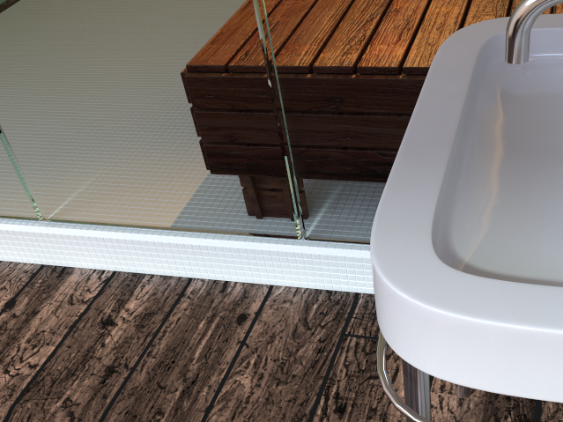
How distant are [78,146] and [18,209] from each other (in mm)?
323

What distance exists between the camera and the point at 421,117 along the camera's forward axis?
0.86 metres

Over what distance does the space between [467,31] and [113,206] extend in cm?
110

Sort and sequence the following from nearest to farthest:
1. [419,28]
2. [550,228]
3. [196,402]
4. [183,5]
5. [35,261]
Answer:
1. [550,228]
2. [419,28]
3. [183,5]
4. [196,402]
5. [35,261]

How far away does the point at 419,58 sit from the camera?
4.63ft

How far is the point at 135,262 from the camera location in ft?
6.48

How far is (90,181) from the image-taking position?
1862mm

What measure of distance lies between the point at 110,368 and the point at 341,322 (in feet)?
1.71

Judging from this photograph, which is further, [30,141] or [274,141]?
[30,141]

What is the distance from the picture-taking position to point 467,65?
0.95 metres

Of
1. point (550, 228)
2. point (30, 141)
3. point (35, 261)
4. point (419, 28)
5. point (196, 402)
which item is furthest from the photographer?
point (35, 261)

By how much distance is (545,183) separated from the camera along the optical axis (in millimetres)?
831

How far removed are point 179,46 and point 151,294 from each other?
0.65 m

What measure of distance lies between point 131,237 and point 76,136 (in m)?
0.29

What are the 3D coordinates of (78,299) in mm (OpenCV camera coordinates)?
(-498, 220, 1941)

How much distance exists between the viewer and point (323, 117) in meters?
1.55

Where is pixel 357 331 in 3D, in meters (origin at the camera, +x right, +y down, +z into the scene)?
(0.17, 0.27, 1.71)

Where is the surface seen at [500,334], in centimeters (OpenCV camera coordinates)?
(17, 9, 58)

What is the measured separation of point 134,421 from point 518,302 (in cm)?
117

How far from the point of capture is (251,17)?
4.80ft

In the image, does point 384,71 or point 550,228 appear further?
point 384,71

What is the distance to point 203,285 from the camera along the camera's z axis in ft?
6.30

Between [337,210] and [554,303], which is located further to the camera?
[337,210]
